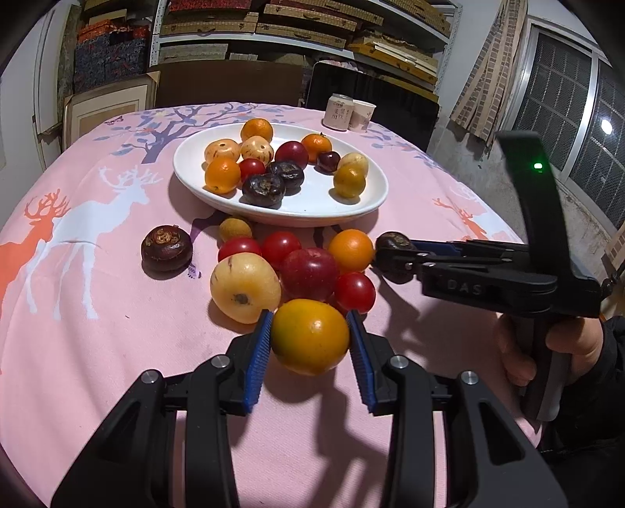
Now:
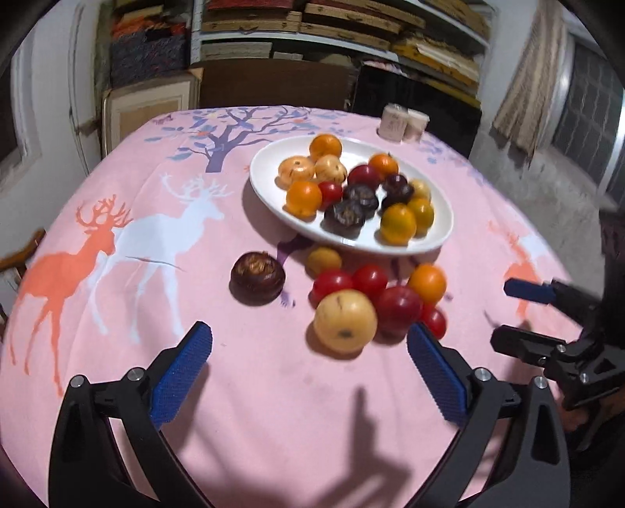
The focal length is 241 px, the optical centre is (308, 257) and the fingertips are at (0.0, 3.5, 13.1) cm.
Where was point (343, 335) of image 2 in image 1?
[239, 301]
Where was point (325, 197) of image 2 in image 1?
[245, 173]
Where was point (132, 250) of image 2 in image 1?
[65, 235]
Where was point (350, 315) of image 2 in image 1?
[240, 275]
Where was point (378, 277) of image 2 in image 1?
[290, 243]
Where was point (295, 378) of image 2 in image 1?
[193, 353]
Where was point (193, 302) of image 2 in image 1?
[105, 276]
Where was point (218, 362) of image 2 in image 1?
[119, 334]
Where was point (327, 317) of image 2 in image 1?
[217, 280]
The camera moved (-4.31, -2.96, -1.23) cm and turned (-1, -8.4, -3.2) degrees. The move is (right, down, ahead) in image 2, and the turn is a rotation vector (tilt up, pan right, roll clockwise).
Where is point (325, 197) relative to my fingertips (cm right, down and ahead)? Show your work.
Match in image 1: (245, 173)
Lens distortion: too large to triangulate
Depth ≈ 24.5 cm
Right of the camera = (x − centre x) × depth / focal length = (325 − 308) × 24.5 / 241 = 1.7 cm
Down from the camera = (y − centre y) × depth / focal length = (197 − 257) × 24.5 / 241 = -6.1 cm
Offset = (right, down, depth) − fingertips = (1.7, -6.1, 24.5) − (0.0, 3.5, 13.1) = (1.7, -9.6, 11.4) cm
Between the fingers? no
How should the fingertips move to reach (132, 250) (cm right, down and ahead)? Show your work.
Match in image 1: (65, 235)
Lens distortion: too large to triangulate
Depth ≈ 18.5 cm
Right of the camera ≈ -16.9 cm
Down from the camera ≈ -0.7 cm
Offset = (right, down, depth) − fingertips = (-16.9, -0.7, 18.5) − (0.0, 3.5, 13.1) = (-16.9, -4.2, 5.4) cm
Between the fingers? no
